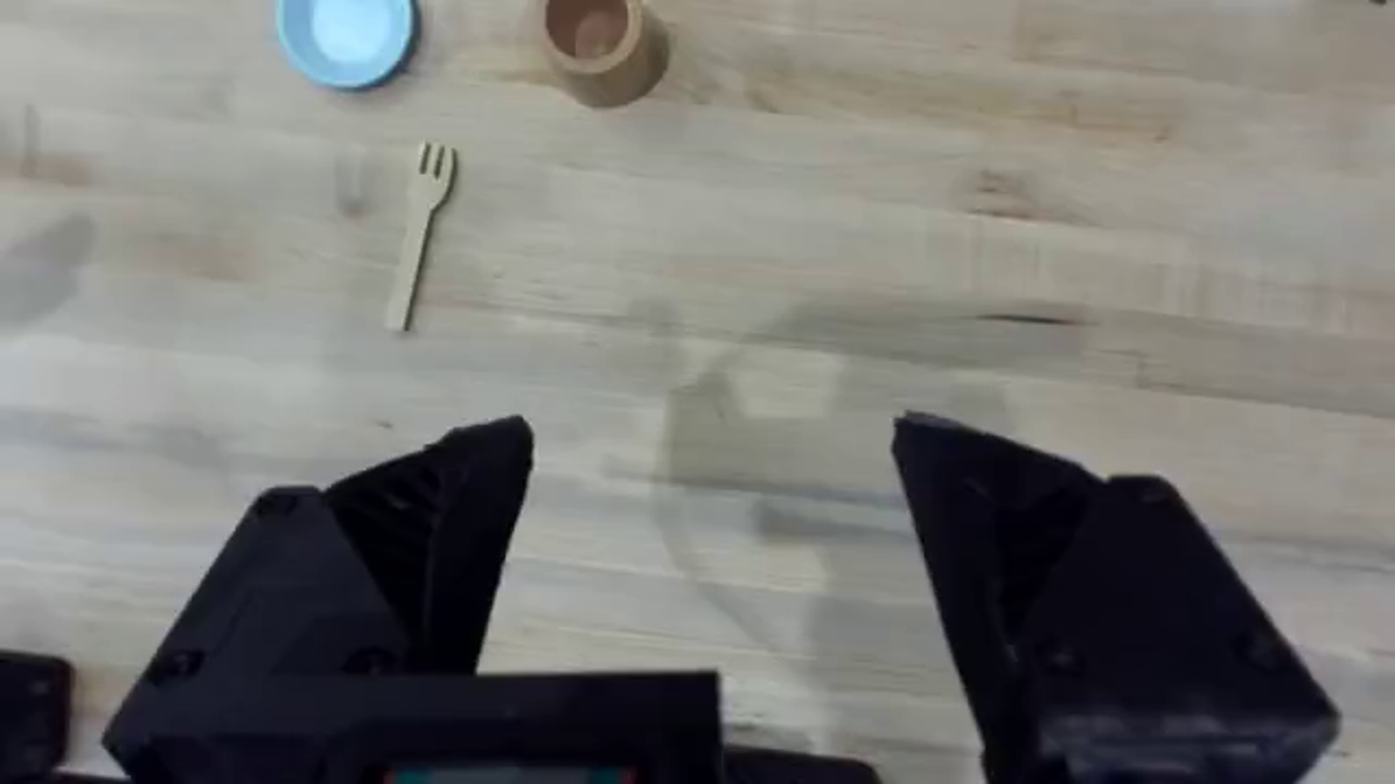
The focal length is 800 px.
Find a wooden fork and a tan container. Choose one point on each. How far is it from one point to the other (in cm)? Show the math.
Wooden fork: pixel (419, 234), depth ≈ 47.6 cm
Tan container: pixel (600, 46), depth ≈ 45.9 cm
Offset in the image plane ≈ 15.2 cm
Depth offset = 47.6 − 45.9 = 1.7 cm
Straight-line distance = √(offset in the image plane² + depth offset²) = √(15.2² + 1.7²) = 15.3 cm
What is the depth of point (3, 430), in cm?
48.7
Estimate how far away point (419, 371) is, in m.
0.482
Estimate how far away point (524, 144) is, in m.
0.475
